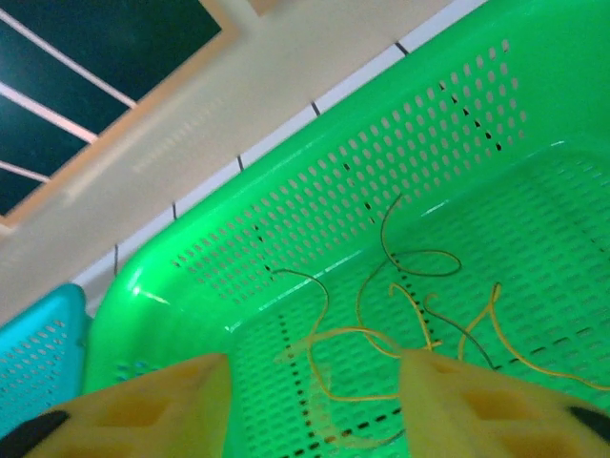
- the surface at [304, 322] depth from viewpoint: 0.274 metres
- straight-line distance the surface at [386, 296] to the surface at [497, 305]: 0.066 metres
- the surface at [43, 398] vs the surface at [187, 440] closest: The surface at [187, 440]
- the surface at [81, 353] distance from lens: 0.234 metres
- camera depth of the surface at [497, 305]: 0.213 metres
- the surface at [220, 110] camera depth: 0.372 metres
